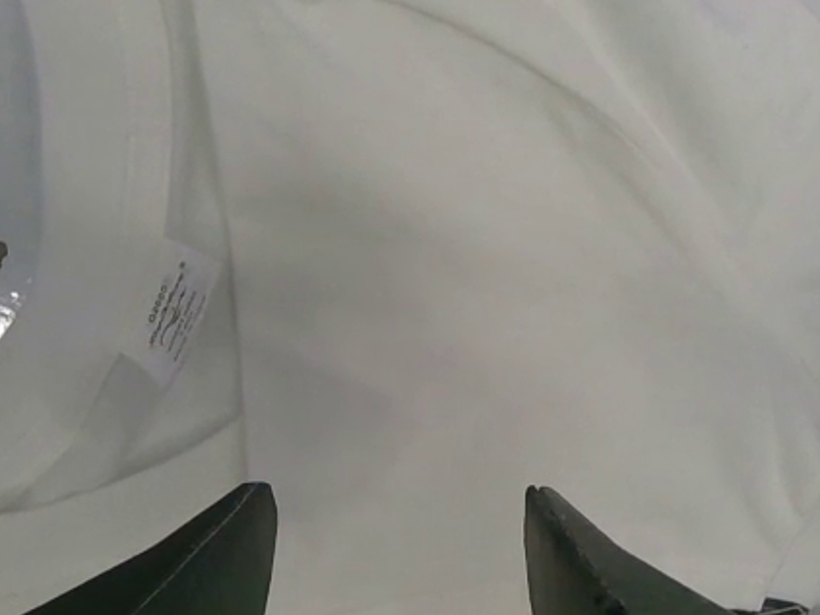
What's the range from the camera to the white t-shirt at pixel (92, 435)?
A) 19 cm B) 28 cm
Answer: A) 19 cm
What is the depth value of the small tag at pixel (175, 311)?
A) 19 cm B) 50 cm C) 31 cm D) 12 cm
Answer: A) 19 cm
